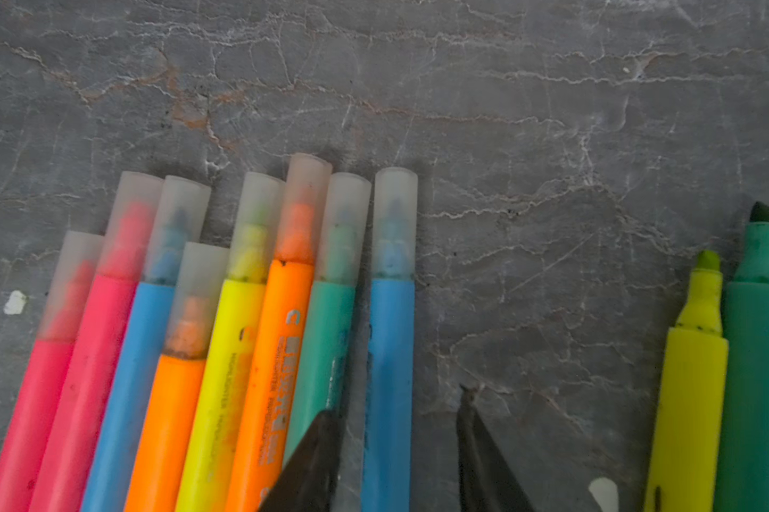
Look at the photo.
the translucent pen cap forward offset from the jaw tips along the approach axis (m): 0.05
alignment offset from the tool axis to the translucent pen cap (m): 0.01 left, 0.03 up
the uncapped green pen located at 757,361 alignment move from the tool axis (m): 0.11 right, 0.00 up
claw tip to the uncapped yellow pen located at 693,388 distance (m): 0.09
